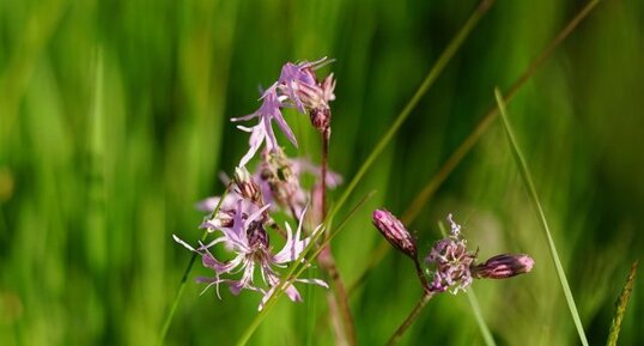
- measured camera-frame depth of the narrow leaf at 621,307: 31.4 cm
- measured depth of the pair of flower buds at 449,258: 33.9 cm
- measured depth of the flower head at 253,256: 34.7 cm
